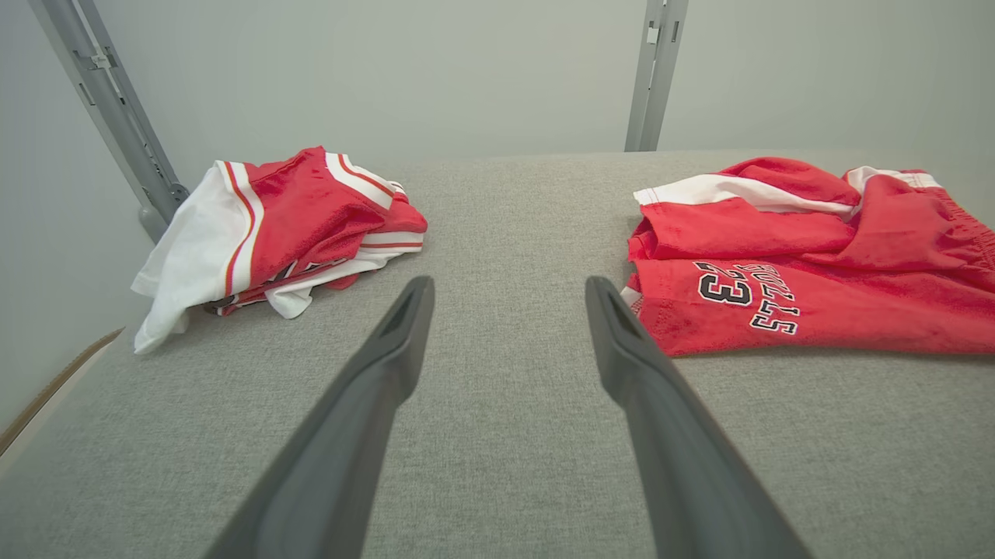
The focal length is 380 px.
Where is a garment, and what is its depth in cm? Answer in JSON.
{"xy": [298, 222], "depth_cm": 25.4}
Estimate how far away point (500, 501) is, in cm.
17.9
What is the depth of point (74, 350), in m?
0.504
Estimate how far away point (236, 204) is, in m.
0.276
